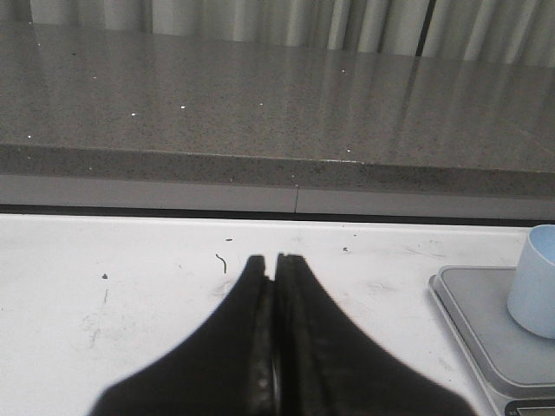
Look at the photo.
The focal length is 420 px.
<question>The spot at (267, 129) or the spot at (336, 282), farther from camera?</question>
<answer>the spot at (267, 129)</answer>
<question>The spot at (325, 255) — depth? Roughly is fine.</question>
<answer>about 52 centimeters</answer>
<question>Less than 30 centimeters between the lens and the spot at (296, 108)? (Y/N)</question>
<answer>N</answer>
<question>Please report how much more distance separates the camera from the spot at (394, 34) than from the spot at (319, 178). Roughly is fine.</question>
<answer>about 55 centimeters</answer>
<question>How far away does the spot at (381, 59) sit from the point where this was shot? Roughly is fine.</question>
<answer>about 103 centimeters</answer>
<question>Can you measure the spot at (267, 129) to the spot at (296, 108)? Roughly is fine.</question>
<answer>about 10 centimeters</answer>
